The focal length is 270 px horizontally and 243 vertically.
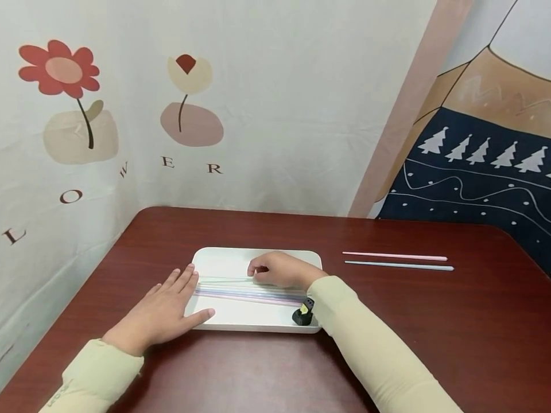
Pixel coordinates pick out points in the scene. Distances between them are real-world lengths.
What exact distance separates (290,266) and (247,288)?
0.378 feet

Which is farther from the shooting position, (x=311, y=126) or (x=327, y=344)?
(x=311, y=126)

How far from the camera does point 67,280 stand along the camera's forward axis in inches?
22.69

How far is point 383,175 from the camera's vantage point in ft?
2.113

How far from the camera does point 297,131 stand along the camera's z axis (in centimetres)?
59.1

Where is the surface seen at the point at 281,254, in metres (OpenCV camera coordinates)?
(0.012, 0.101, 0.516)

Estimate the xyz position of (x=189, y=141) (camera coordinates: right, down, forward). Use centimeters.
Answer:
(-19.9, -16.8, 62.3)

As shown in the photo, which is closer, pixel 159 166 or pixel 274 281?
pixel 274 281

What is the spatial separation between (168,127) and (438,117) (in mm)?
587

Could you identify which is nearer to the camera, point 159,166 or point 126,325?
point 126,325

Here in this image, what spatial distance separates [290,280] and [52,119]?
514 millimetres

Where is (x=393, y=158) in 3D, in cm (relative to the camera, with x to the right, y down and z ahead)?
(26.7, -12.1, 61.3)

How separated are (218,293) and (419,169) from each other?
55.9cm

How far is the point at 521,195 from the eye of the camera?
2.213 ft

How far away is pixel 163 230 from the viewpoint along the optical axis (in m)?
0.679

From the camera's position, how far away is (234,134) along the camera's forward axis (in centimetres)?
60.4

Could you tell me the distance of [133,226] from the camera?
2.259 feet

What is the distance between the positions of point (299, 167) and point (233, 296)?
350mm

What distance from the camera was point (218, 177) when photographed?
68.5cm

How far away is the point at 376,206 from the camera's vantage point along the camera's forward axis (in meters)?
0.721

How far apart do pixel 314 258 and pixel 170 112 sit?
1.532ft

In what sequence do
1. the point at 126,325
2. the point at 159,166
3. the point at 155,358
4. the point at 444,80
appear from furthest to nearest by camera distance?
the point at 159,166
the point at 444,80
the point at 155,358
the point at 126,325

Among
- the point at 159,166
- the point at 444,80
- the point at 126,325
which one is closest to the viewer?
the point at 126,325
